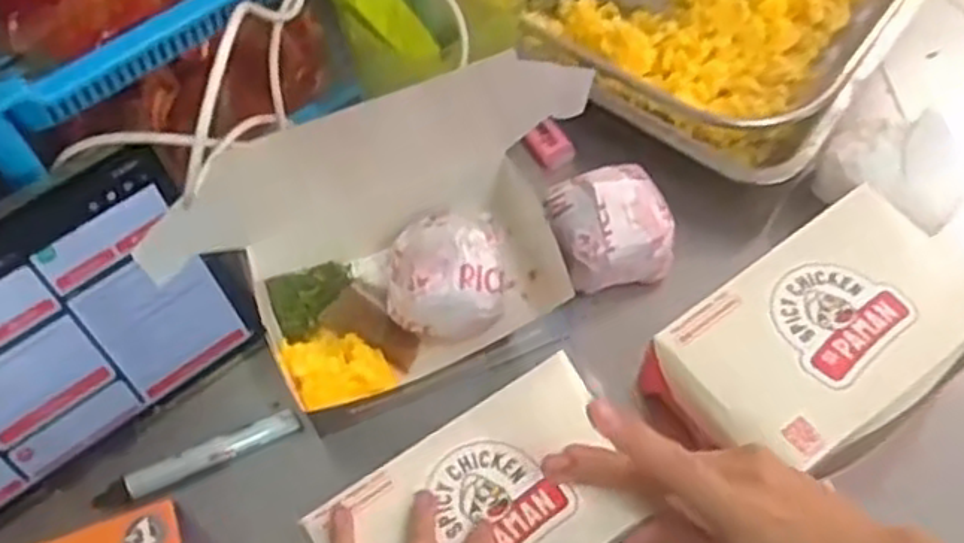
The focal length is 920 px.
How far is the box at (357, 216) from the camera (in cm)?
56.5
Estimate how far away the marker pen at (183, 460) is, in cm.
55.8
